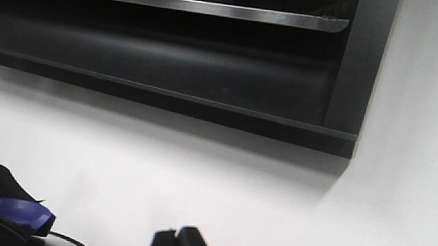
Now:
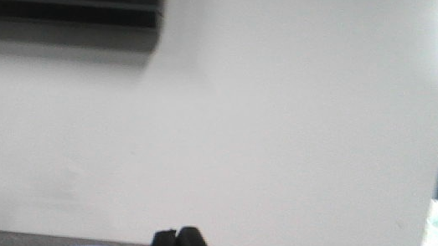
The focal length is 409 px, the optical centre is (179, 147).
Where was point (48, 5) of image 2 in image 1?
[235, 116]
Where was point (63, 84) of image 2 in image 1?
[230, 190]
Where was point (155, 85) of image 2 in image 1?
[334, 215]
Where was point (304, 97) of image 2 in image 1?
out of view
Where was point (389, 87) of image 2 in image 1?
out of view
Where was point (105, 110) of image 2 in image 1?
[270, 228]
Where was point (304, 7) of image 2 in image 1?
out of view
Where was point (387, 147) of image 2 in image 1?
out of view
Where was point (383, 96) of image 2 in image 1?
out of view
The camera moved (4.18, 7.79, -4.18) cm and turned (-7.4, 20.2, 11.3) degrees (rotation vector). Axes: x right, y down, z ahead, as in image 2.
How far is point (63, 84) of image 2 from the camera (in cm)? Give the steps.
In image 1: (230, 190)
Lens distortion: small
Corrected for the turn = (230, 190) rotated by (7.4, -20.2, -11.3) degrees = (87, 141)
Shift in y = 141 - 84 = 57 px
Pixels from centre = 141 - 147 = -6 px
Depth = (focal length * move down - pixels from centre * move ahead) / shift = (409 * 7.79 - (-6) * (-4.18)) / 57 = (3186.11 - 25.08) / 57 = 3161.03 / 57 = 55.5 cm
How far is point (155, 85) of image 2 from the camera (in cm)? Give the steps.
In image 1: (334, 215)
Lens distortion: small
Corrected for the turn = (334, 215) rotated by (7.4, -20.2, -11.3) degrees = (187, 143)
Shift in y = 143 - 85 = 58 px
Pixels from centre = 143 - 147 = -4 px
Depth = (focal length * move down - pixels from centre * move ahead) / shift = (409 * 7.79 - (-4) * (-4.18)) / 58 = (3186.11 - 16.72) / 58 = 3169.39 / 58 = 54.6 cm
